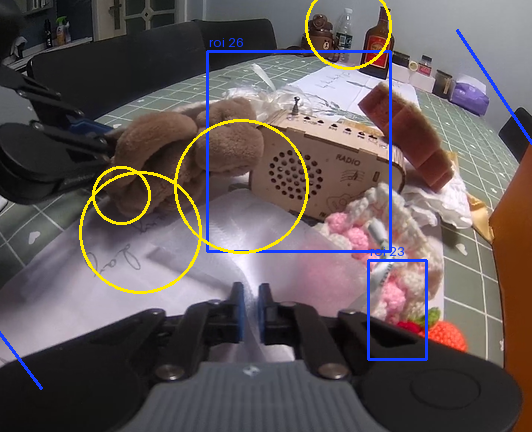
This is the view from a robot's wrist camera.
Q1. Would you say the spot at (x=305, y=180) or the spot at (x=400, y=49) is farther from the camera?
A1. the spot at (x=400, y=49)

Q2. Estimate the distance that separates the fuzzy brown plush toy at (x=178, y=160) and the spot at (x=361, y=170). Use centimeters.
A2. 12.2 centimetres

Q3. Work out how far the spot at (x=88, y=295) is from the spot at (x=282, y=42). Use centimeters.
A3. 116.7 centimetres

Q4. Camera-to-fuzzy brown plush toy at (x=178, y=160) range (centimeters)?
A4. 16.3 centimetres

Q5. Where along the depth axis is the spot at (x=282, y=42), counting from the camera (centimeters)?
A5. 100.0 centimetres

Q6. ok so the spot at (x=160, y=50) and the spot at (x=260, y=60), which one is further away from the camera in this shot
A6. the spot at (x=260, y=60)

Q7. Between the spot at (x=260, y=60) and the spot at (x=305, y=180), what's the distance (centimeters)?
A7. 67.1 centimetres

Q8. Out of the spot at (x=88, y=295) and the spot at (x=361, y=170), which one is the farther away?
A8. the spot at (x=361, y=170)

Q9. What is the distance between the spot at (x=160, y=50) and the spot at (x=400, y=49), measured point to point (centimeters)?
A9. 85.6 centimetres

